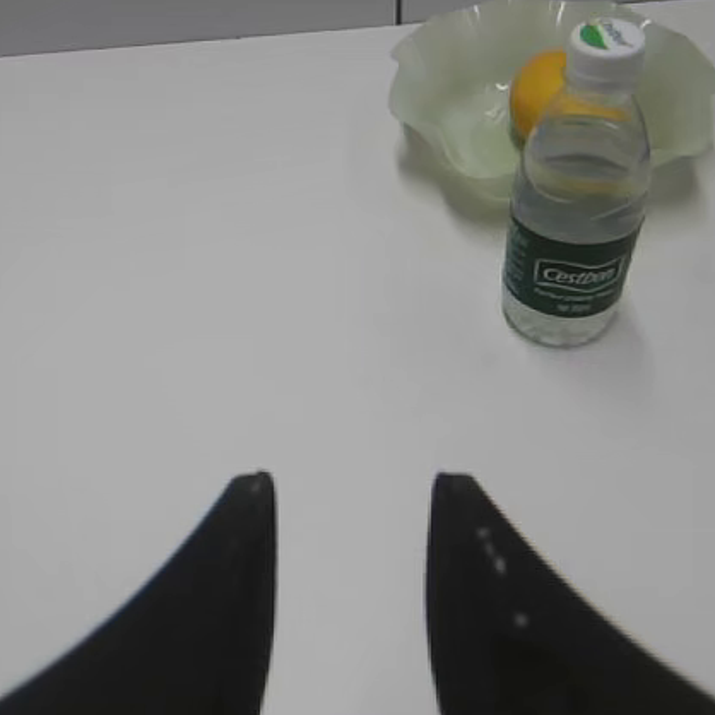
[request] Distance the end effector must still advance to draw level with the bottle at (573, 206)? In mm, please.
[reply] 283 mm
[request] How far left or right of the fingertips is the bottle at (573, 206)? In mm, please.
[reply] 108 mm to the right
